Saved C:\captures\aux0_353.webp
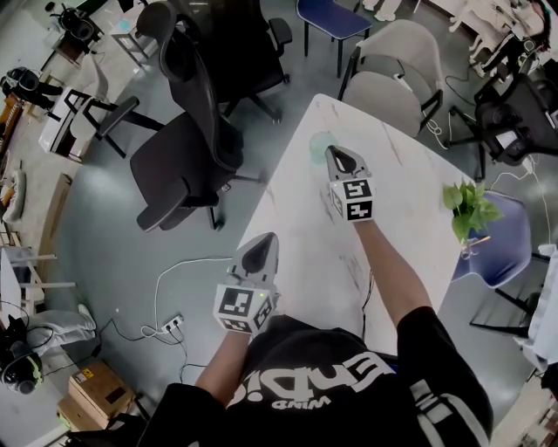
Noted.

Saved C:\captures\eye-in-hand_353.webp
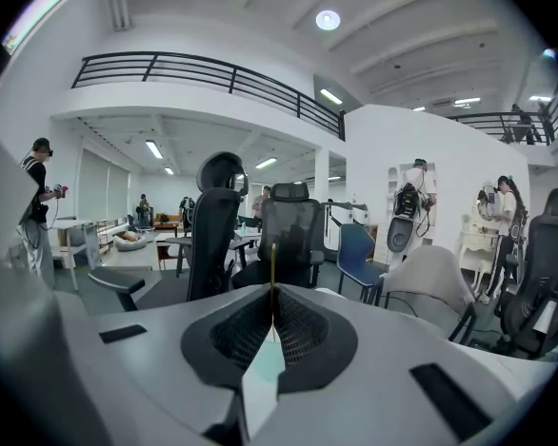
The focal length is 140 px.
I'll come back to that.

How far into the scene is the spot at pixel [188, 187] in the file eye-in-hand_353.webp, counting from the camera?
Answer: 5.57 m
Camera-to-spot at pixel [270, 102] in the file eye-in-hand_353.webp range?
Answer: 2.29 m
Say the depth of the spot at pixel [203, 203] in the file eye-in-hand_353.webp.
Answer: 0.33 m
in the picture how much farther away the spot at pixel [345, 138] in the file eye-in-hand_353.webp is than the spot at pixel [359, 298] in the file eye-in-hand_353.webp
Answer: 1.85 m
